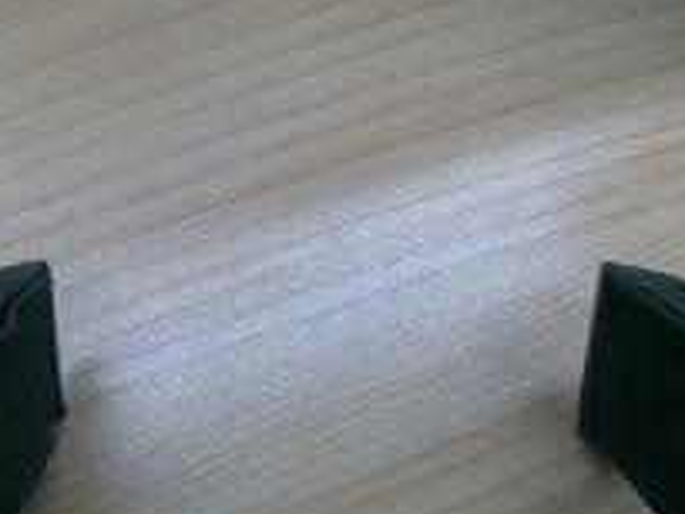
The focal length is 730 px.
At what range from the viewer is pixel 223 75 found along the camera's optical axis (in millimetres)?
134

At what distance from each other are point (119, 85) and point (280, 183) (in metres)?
0.036

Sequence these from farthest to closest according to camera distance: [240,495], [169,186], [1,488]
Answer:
[169,186] > [240,495] > [1,488]

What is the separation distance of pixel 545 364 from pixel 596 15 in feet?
0.250

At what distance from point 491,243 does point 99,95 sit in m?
0.073

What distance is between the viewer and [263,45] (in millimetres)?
138

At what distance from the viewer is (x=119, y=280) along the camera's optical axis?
11.1 cm

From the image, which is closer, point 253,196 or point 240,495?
point 240,495

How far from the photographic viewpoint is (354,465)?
0.102 meters

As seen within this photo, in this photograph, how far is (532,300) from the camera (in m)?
0.117

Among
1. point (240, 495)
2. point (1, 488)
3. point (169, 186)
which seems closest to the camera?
point (1, 488)

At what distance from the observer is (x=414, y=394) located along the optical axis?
0.108 metres

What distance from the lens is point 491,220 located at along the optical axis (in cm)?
12.4

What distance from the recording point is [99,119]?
12.6cm

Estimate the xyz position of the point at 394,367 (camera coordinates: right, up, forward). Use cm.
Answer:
(0.7, -1.6, 10.9)

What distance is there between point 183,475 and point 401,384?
3.4cm

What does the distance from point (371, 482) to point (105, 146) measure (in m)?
0.071

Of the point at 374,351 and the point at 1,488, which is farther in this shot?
the point at 374,351

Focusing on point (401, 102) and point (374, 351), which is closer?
point (374, 351)

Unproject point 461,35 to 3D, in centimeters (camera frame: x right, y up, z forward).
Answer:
(2.2, 4.3, 14.4)

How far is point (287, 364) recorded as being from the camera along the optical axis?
0.107m

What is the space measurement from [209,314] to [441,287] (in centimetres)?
3.6

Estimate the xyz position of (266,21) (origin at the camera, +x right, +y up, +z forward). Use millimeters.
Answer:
(-15, 46, 141)
